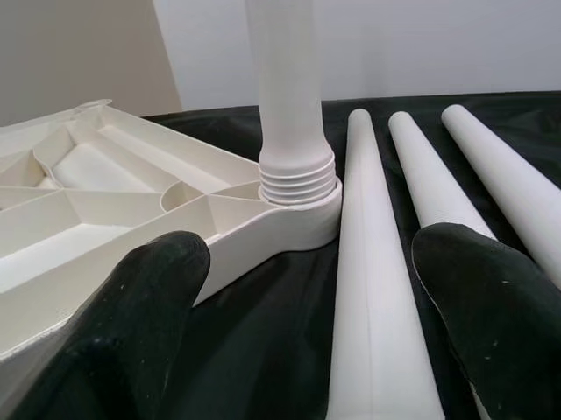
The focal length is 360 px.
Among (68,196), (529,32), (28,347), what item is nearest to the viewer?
(28,347)

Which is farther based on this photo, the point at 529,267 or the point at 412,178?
the point at 412,178

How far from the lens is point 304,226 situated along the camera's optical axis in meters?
0.210

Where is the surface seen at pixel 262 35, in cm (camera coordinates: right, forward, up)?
(-0.8, 17.2, 8.2)

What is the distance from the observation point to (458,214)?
184 mm

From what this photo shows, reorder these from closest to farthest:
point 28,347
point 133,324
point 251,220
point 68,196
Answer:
point 133,324 → point 28,347 → point 251,220 → point 68,196

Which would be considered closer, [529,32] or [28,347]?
[28,347]

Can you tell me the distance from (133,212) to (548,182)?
268mm

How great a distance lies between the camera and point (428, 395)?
10.8 centimetres

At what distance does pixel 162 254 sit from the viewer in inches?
3.12

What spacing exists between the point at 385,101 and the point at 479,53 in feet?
0.393

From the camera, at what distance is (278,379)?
0.146m

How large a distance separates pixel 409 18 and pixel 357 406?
45.6 centimetres

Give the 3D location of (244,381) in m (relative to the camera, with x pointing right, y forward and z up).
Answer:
(-0.015, 0.147, -0.073)

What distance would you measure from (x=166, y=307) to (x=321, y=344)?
0.341 feet

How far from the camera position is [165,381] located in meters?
0.072

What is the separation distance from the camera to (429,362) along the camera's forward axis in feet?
0.398

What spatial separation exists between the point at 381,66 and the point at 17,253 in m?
0.442

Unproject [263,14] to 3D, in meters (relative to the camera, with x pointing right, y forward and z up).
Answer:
(-0.008, 0.166, 0.089)

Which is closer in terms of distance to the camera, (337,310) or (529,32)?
(337,310)

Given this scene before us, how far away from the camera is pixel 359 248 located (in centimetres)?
16.9

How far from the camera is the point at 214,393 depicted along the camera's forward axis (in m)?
0.143

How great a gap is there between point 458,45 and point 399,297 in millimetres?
406
